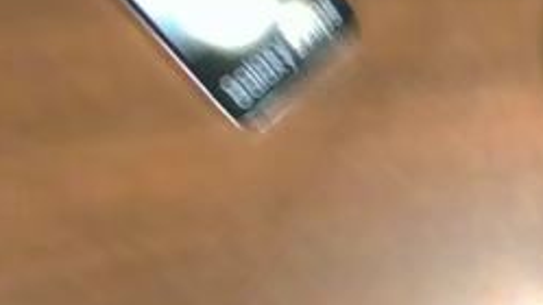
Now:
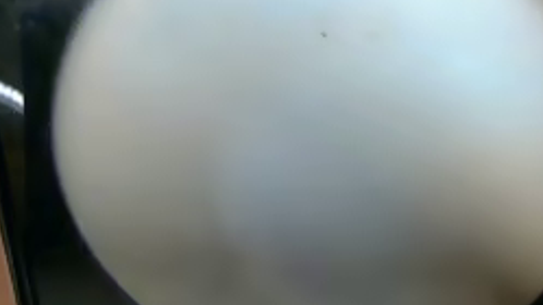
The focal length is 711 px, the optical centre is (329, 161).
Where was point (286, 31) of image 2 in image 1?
out of view
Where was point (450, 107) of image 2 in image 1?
out of view
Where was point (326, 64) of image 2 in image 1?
out of view
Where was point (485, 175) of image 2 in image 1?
out of view
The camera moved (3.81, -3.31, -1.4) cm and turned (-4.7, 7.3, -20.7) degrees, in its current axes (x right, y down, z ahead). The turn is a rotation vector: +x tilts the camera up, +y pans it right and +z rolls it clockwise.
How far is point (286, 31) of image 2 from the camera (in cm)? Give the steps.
In image 1: out of view, so can't triangulate
Estimated depth ≈ 7.8 cm
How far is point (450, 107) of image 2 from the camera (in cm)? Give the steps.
In image 1: out of view, so can't triangulate
Estimated depth ≈ 8.2 cm
